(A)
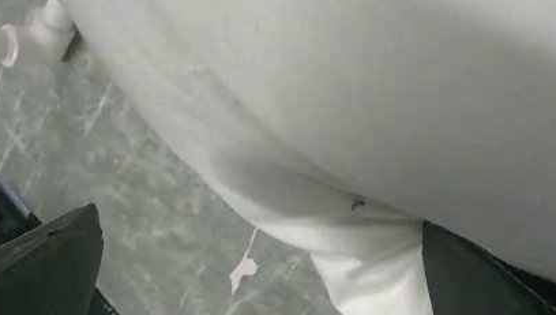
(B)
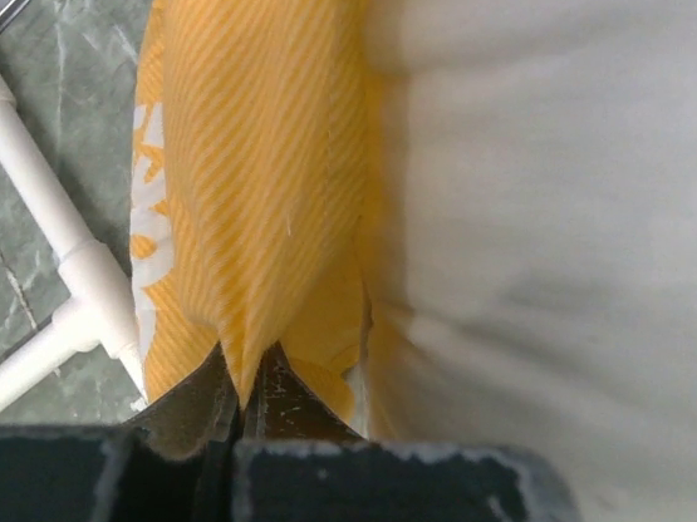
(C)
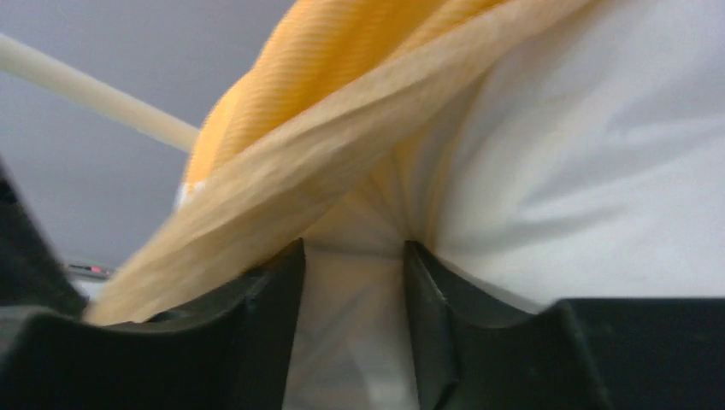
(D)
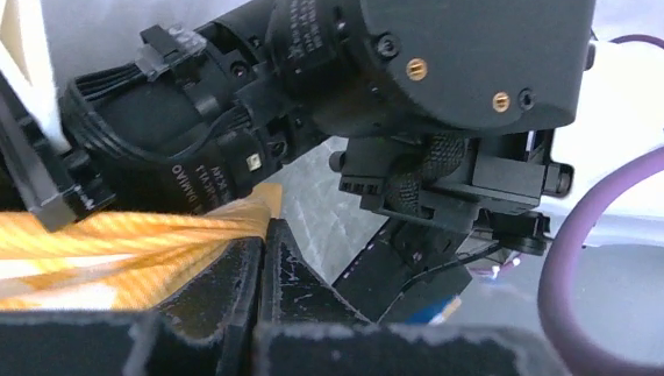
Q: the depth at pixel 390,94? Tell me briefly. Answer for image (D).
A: Roughly 0.111 m from the viewpoint.
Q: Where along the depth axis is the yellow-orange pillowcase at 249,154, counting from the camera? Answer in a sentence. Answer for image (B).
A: It's roughly 0.120 m from the lens.
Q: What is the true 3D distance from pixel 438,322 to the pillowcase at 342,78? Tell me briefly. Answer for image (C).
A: ~0.073 m
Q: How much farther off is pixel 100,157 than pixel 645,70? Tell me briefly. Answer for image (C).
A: About 0.505 m.
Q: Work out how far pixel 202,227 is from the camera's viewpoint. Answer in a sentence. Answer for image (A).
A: It's 0.411 m away.
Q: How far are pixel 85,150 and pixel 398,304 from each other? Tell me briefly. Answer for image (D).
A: Around 0.448 m.
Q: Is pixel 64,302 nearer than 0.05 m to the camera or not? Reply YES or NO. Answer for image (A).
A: NO
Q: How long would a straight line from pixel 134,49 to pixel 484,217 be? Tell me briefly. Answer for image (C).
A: roughly 0.600 m
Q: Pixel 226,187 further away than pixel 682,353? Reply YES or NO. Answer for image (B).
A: NO
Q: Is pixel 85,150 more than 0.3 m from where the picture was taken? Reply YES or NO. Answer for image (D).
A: NO
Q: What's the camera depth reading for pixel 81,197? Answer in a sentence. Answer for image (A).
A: I'd estimate 0.511 m.
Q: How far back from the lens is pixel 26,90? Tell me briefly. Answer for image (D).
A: Roughly 0.110 m from the viewpoint.
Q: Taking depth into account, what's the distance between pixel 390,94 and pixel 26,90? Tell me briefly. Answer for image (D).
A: Close to 0.084 m.
